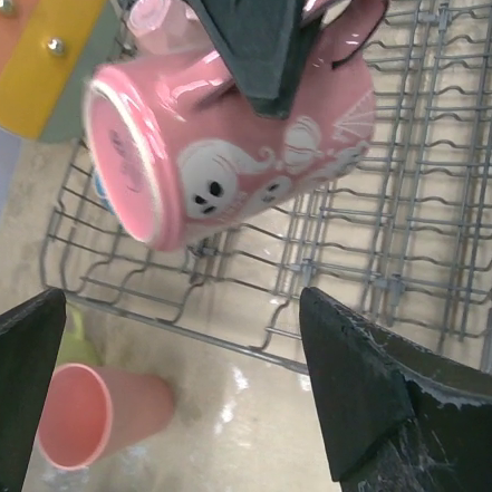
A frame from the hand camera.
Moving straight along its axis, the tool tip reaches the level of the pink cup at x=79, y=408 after 7.6 centimetres.
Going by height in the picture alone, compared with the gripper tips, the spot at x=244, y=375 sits lower.
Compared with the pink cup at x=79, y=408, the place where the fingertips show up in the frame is higher.
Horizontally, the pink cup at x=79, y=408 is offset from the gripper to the left.
